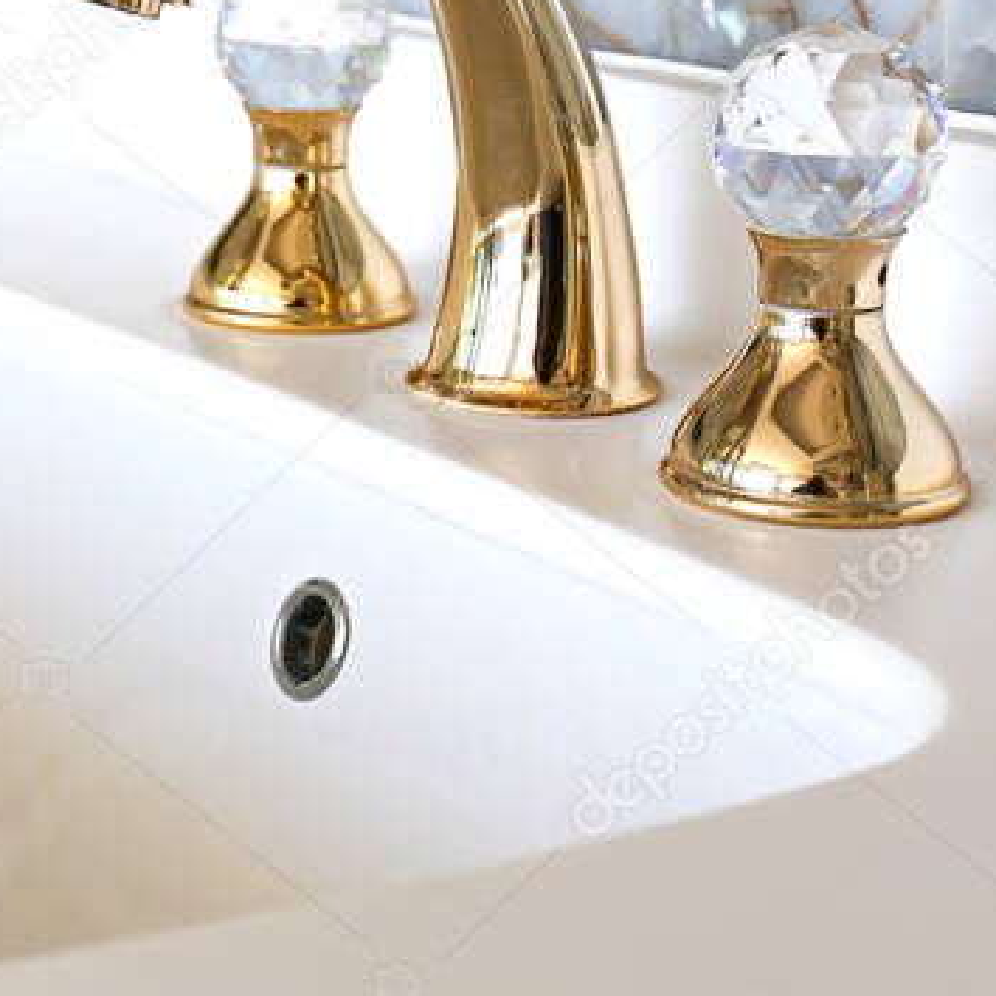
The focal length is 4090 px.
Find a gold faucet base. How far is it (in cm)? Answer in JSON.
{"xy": [820, 403], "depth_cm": 80.0}
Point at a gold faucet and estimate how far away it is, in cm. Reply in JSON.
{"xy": [490, 46], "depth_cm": 86.7}
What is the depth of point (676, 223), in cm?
92.2
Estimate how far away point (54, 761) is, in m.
0.925
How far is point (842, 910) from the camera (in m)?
0.652
